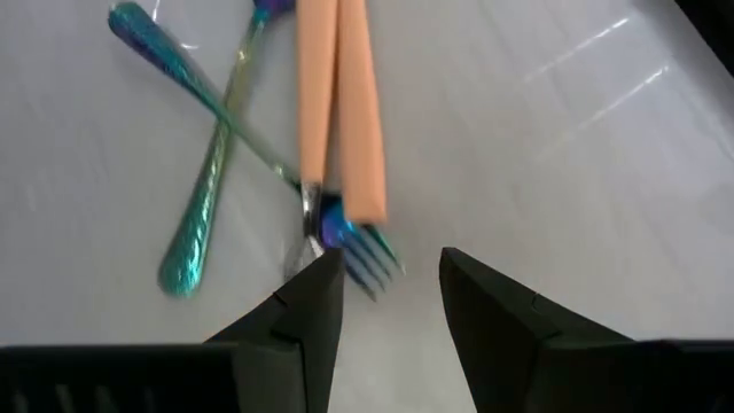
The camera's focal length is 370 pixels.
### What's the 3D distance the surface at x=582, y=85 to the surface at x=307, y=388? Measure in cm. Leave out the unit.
17.8

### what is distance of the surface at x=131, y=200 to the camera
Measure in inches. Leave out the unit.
7.2

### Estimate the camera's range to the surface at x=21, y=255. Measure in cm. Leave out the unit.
18.5

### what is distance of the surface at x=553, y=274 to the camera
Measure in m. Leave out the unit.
0.170

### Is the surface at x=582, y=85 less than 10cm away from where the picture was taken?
Nope.

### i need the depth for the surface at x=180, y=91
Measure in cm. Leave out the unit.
18.3

